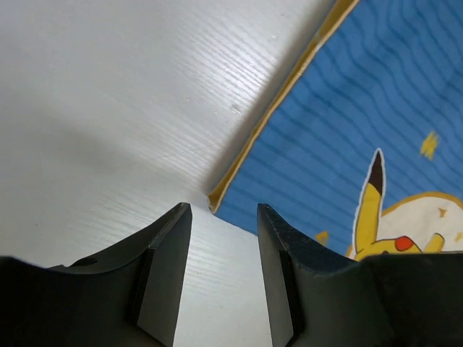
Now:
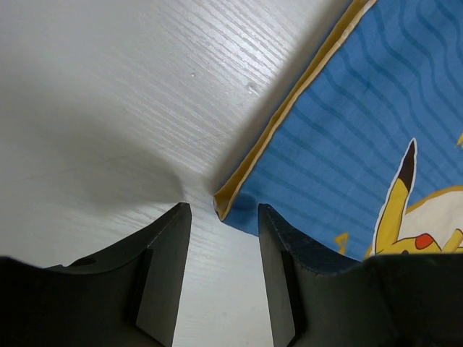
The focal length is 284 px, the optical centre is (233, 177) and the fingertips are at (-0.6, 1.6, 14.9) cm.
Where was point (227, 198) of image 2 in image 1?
[218, 196]
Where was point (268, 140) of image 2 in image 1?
[249, 148]
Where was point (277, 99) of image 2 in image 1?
[256, 116]
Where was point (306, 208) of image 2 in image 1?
[286, 207]
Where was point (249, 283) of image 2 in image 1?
[243, 277]
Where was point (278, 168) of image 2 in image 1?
[259, 172]
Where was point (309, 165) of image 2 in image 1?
[286, 170]
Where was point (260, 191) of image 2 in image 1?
[244, 191]
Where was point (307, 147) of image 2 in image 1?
[283, 155]
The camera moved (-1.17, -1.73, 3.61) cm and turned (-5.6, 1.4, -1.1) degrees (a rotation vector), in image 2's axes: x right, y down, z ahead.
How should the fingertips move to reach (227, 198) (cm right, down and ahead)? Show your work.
Same point in image 1: (218, 196)
Lens distortion: small
Corrected for the turn = (218, 196) rotated by (5.6, -1.4, 1.1) degrees = (211, 168)
Parallax in y = 168 - 198 = -30 px
Pixels from centre = 168 - 177 = -9 px
Depth = (focal length × move down - pixels from centre × move ahead) / parallax = (284 × (-1.73) - (-9) × 3.61) / (-30) = (-491.32 - (-32.49)) / (-30) = -458.83 / (-30) = 15.3 cm
Right of the camera = (x - centre x) × depth / focal length = (227 - 233) × 15.3 / 284 = -0.3 cm
Down from the camera = (y - centre y) × depth / focal length = (198 - 177) × 15.3 / 284 = 1.1 cm
Offset = (right, down, depth) - fingertips = (-0.3, 1.1, 15.3) - (-0.6, 1.6, 14.9) = (0.3, -0.5, 0.4) cm
Would the fingertips close on that exact spot? maybe
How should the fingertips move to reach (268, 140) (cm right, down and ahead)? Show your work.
Same point in image 1: (249, 148)
Lens distortion: small
Corrected for the turn = (249, 148) rotated by (5.6, -1.4, 1.1) degrees = (243, 120)
Parallax in x = 243 - 268 = -25 px
Pixels from centre = 243 - 233 = 10 px
Depth = (focal length × move right - pixels from centre × move ahead) / parallax = (284 × (-1.17) - 10 × 3.61) / (-25) = (-332.28 - 36.1) / (-25) = -368.38 / (-25) = 14.7 cm
Right of the camera = (x - centre x) × depth / focal length = (268 - 233) × 14.7 / 284 = 1.8 cm
Down from the camera = (y - centre y) × depth / focal length = (140 - 177) × 14.7 / 284 = -1.9 cm
Offset = (right, down, depth) - fingertips = (1.8, -1.9, 14.7) - (-0.6, 1.6, 14.9) = (2.4, -3.5, -0.2) cm
Would the fingertips close on that exact spot? no
